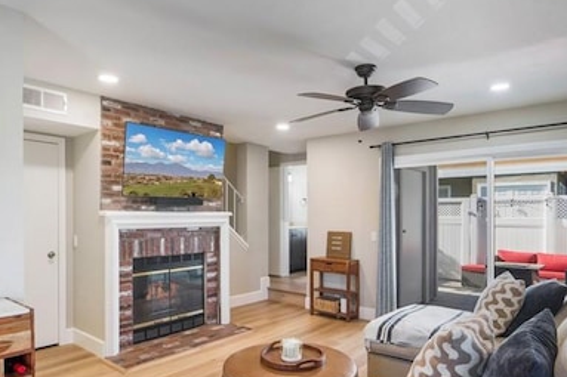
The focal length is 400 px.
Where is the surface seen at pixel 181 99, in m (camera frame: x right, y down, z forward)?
(-1.03, -0.88, 4.12)

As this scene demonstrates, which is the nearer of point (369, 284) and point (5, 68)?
point (5, 68)

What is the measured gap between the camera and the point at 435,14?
2.40 meters

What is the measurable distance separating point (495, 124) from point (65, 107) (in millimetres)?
4409

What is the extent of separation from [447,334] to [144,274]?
356cm

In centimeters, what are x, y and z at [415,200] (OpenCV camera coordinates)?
(175, 17, 536)

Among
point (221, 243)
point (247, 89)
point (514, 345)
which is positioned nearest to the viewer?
point (514, 345)

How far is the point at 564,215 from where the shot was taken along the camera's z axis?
441 centimetres

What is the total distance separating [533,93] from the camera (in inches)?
153

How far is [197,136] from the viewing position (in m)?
4.68

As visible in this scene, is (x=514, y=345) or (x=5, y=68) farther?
(x=5, y=68)

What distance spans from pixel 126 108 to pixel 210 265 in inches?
80.4

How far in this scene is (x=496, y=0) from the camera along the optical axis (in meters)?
2.25

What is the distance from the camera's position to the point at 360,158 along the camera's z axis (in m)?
5.50

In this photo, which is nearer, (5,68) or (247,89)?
(5,68)

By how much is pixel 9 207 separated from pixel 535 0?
3117 mm

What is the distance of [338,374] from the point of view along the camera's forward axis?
2253 mm

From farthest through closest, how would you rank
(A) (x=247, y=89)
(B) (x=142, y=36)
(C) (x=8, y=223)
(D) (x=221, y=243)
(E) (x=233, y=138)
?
(E) (x=233, y=138) > (D) (x=221, y=243) > (A) (x=247, y=89) > (B) (x=142, y=36) > (C) (x=8, y=223)

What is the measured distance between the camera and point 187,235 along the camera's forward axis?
4.67m

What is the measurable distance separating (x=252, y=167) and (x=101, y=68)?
11.3ft

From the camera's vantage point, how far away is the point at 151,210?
4.37 meters

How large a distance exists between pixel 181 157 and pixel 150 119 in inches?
20.5

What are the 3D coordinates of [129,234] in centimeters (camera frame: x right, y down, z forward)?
(-158, 48, 410)
